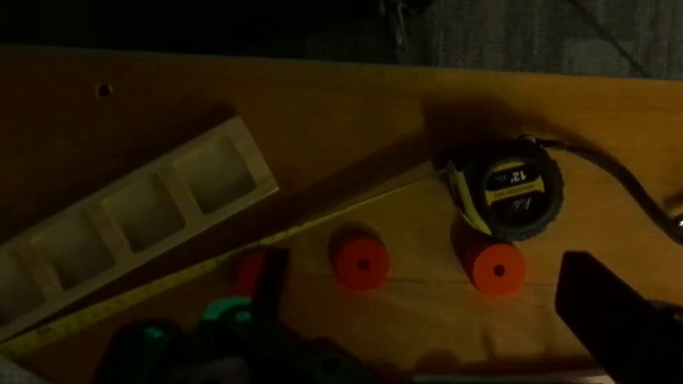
<question>Depth estimate for the surface at column 90, row 42, please.</question>
<answer>Its depth is about 113.0 cm.</answer>
<question>What's the camera's distance to the surface at column 370, row 128?</question>
<answer>Estimated at 33.5 cm.</answer>
<question>For my depth test, please say which of the surface at column 647, row 250 and the surface at column 490, row 66 is the farther object.</question>
<answer>The surface at column 490, row 66 is further away.</answer>
<question>What distance is the surface at column 410, row 151 from the camera at?</question>
<answer>Roughly 33.7 cm.</answer>
<question>In this picture, how far from the camera is the surface at column 468, row 35?</question>
<answer>124.2 cm.</answer>
<question>The surface at column 288, row 95 closer than 68 cm to the lens? True or false?</question>
<answer>true</answer>
